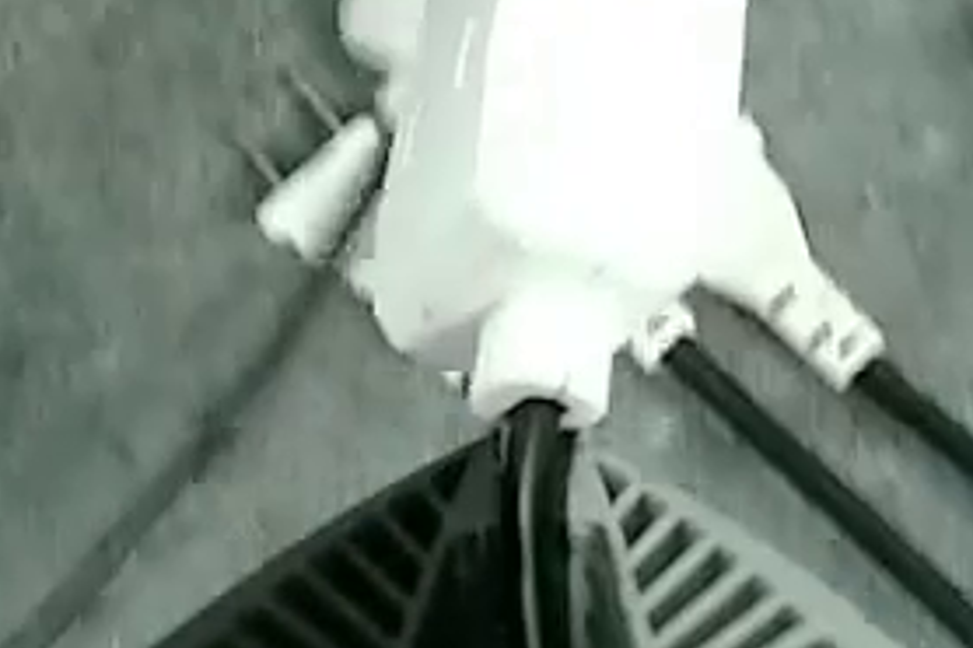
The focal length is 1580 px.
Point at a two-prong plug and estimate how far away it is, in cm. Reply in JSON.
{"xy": [313, 176], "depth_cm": 23.5}
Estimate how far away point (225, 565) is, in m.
0.243
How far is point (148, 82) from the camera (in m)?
0.249
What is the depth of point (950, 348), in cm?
22.6
